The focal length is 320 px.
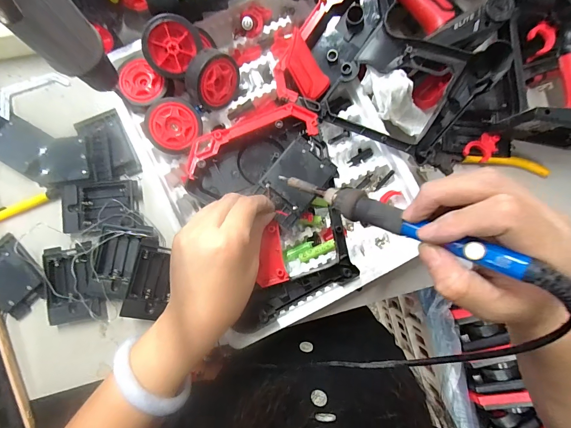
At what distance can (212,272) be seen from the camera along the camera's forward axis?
0.746 ft

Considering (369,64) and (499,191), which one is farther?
(369,64)

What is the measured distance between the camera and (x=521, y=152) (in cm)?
39.8

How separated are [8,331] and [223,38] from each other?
1.358 feet

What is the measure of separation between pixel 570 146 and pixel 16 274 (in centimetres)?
64.9

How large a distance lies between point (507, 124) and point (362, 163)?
160 millimetres

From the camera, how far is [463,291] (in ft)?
0.566

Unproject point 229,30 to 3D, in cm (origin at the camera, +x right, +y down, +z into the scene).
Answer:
(-6.7, -21.9, 37.8)

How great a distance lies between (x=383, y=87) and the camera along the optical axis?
32.7 cm

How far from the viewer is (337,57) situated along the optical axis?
0.342 m

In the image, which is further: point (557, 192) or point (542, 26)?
point (557, 192)

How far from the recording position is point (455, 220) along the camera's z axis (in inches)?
6.63

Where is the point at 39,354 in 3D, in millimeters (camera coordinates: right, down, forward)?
(-270, 154, 347)

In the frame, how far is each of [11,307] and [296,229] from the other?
0.319 meters

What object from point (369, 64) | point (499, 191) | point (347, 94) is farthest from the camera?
point (347, 94)

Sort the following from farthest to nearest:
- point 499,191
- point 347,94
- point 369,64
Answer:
point 347,94, point 369,64, point 499,191

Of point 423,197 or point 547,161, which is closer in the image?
point 423,197

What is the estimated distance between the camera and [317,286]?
1.100 feet

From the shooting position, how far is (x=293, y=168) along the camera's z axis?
0.307m

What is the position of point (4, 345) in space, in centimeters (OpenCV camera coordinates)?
(-30.2, 14.2, 33.9)

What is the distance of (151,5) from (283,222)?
24.9cm

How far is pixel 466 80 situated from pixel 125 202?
1.297 feet

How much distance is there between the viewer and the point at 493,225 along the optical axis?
0.156m
